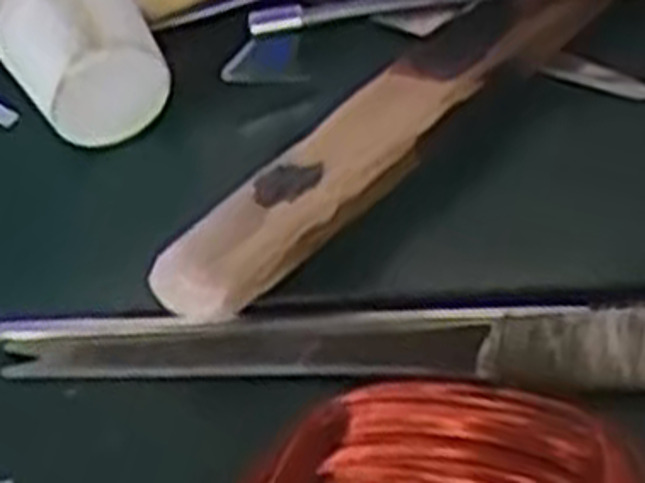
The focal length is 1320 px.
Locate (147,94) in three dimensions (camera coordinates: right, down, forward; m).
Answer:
(-0.056, -0.048, 0.433)

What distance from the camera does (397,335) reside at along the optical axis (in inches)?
14.57

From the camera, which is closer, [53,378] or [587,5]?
[53,378]

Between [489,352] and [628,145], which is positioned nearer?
[489,352]

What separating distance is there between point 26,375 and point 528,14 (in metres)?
0.198

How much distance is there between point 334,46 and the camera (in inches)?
17.65

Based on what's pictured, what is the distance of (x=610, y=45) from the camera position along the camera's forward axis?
0.442 meters

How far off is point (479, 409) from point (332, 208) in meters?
0.081

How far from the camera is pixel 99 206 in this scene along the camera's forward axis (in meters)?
0.453

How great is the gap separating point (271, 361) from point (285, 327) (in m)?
0.010

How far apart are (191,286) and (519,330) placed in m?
0.090

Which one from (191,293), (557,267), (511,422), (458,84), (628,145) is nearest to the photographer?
(511,422)

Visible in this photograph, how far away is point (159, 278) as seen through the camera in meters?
0.371

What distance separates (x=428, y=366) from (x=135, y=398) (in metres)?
0.081

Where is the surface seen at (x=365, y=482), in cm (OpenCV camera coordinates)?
(1.1, 6.2, 34.2)

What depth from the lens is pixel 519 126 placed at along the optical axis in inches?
18.52

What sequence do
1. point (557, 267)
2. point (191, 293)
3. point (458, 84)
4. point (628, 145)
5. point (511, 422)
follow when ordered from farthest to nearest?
point (557, 267) > point (628, 145) > point (458, 84) > point (191, 293) > point (511, 422)

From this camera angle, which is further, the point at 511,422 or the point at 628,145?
the point at 628,145

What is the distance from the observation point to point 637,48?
441 mm

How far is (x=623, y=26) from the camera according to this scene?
439 millimetres

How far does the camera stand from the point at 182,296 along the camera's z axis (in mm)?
364

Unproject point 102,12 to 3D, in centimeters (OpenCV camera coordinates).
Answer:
(-6.9, -7.2, 42.3)

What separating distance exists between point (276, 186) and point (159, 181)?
3.19 inches
